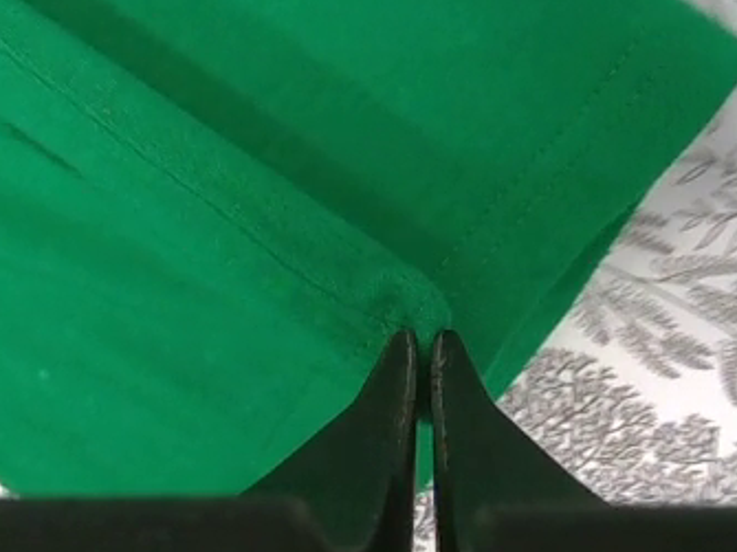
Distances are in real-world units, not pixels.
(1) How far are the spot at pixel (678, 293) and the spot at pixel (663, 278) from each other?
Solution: My estimate is 0.5 cm.
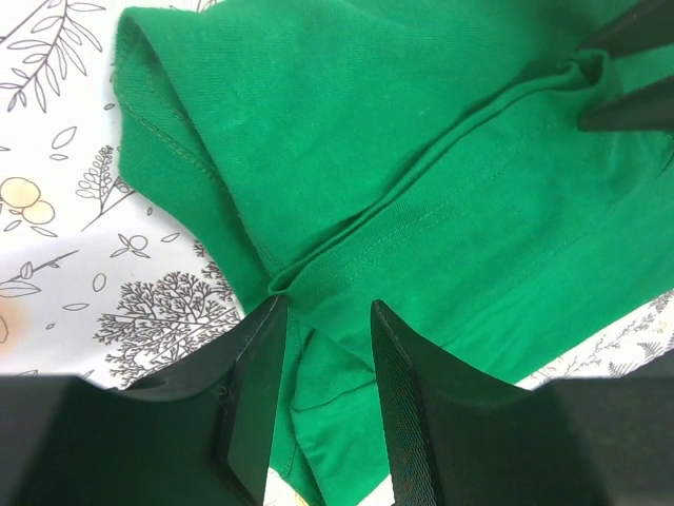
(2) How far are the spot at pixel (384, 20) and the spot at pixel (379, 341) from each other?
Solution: My estimate is 9.5 cm.
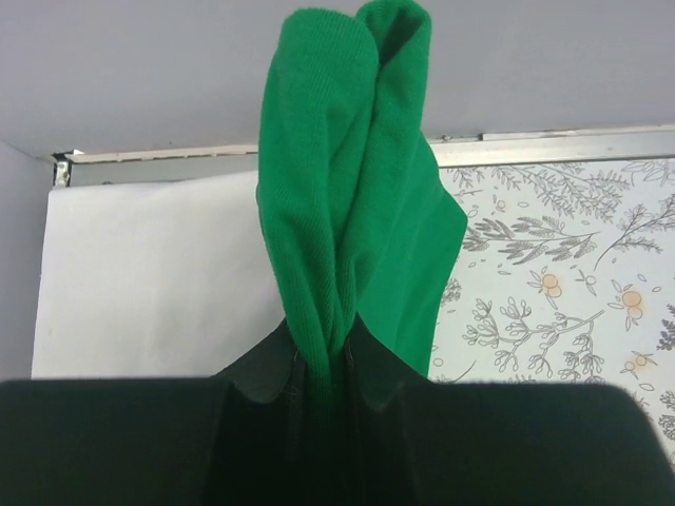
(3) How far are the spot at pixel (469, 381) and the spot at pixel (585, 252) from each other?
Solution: My estimate is 13.0 cm.
